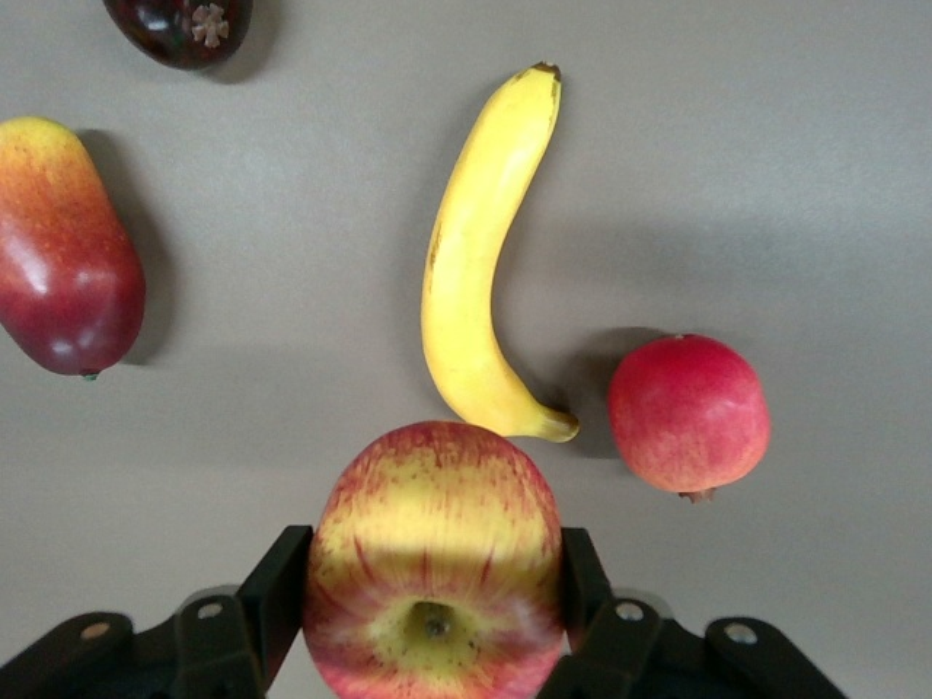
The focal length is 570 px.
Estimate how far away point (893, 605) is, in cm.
35.7
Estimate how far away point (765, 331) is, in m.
0.313
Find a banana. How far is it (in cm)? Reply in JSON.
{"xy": [476, 382], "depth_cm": 28.4}
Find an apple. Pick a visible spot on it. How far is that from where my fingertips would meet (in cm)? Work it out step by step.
Where the fingertips would meet: pixel (435, 569), depth ≈ 16.4 cm
Apple: pixel (431, 593), depth ≈ 12.8 cm
Forward = object depth − fingertip depth = 12.8 − 16.4 = -3.6 cm
Right of the fingertips ≈ 0.1 cm
Down from the fingertips ≈ -0.8 cm
Total distance = √(forward² + right² + down²) = √((-3.6)² + 0.1² + (-0.8)²) = 3.7 cm
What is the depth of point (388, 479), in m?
0.136
